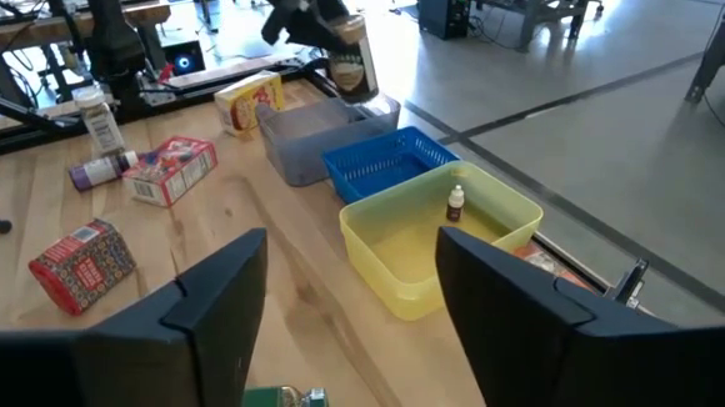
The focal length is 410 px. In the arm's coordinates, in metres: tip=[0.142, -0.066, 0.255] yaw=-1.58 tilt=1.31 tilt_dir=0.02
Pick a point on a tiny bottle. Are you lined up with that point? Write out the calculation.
Tiny bottle: pixel (456, 202)
Spot straight below the gripper: below the image
Offset right in the image: about 0.126 m
Offset up in the image: about 0.300 m
Image right, in the arm's axes = (cos(yaw), sin(yaw)) = (cos(-1.58), sin(-1.58)) = (-0.009, -1.000)
Image up, in the arm's axes = (-sin(yaw), cos(yaw)) = (1.000, -0.009)
Move = offset right * image right + offset up * image up = 0.126 * (-0.009, -1.000) + 0.300 * (1.000, -0.009) = (0.299, -0.129) m
Goal = tip + move = (0.142, -0.066) + (0.299, -0.129) = (0.441, -0.195) m
Length of the move = sqrt(0.299^2 + (-0.129)^2) = 0.326 m
Lined up (within 0.02 m)? 0.326 >= 0.02, so no
